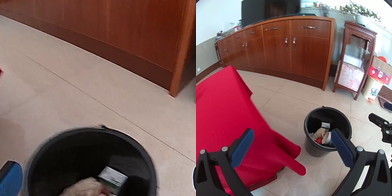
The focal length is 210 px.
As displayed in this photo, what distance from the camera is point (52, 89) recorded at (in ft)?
3.06

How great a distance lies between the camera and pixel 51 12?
1269 mm

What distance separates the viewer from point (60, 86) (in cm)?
94.6

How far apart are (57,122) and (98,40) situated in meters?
0.53

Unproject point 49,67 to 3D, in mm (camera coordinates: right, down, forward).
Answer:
(-261, -163, 1078)

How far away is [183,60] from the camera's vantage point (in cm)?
76.1

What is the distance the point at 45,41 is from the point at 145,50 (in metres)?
0.76

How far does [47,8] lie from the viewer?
128.3cm

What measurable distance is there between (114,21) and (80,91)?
0.37 metres

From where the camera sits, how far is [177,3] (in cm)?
66.2

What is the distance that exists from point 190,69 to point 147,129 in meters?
0.39

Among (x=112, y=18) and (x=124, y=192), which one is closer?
(x=124, y=192)

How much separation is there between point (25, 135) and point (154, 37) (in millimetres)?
647

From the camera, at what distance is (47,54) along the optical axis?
3.937 ft

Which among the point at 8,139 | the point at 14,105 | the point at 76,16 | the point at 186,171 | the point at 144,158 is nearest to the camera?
the point at 144,158

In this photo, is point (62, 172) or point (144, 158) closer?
point (144, 158)

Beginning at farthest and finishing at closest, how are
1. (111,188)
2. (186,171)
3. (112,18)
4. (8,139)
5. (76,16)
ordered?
(76,16), (112,18), (8,139), (186,171), (111,188)

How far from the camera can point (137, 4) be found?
2.588 feet

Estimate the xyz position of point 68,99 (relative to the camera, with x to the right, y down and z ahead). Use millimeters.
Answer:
(-126, 5, 879)

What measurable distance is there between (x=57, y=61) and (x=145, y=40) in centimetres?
50.7

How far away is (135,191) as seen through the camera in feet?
1.36

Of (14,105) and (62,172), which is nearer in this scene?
(62,172)

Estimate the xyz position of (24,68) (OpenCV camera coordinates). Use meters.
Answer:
(-0.408, -0.166, 1.088)
